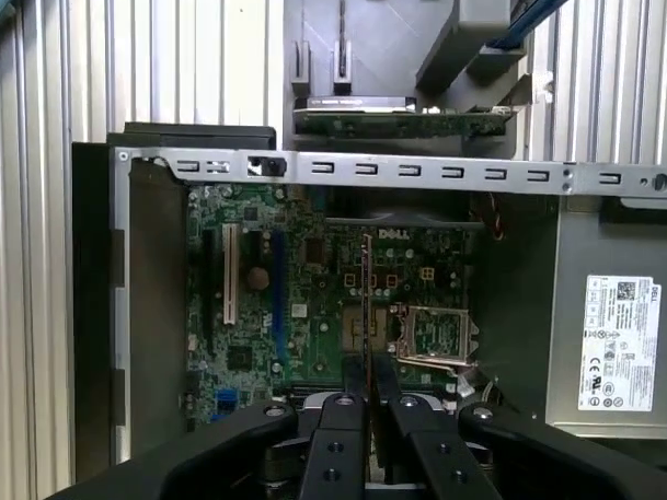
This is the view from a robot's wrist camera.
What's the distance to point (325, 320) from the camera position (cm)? The depth of point (325, 320) is 38.7cm.
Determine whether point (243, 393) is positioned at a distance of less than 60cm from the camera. yes
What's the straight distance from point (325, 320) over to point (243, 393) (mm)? The 3D distance between point (325, 320) and point (243, 393) comes to 101mm.
